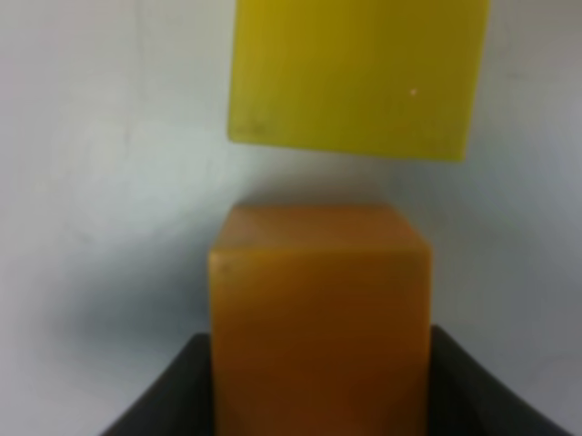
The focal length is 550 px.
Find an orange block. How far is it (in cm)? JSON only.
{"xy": [320, 294], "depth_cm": 9.9}
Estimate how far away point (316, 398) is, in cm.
10.3
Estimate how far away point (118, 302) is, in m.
0.13
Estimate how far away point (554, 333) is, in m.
0.14
